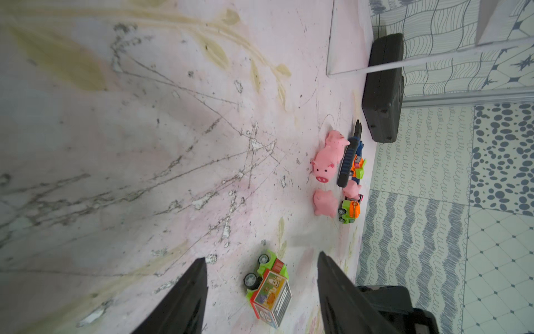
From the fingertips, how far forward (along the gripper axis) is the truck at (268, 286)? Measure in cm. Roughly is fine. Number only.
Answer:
4
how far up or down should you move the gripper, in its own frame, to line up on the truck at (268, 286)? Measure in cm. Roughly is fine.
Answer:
8 down
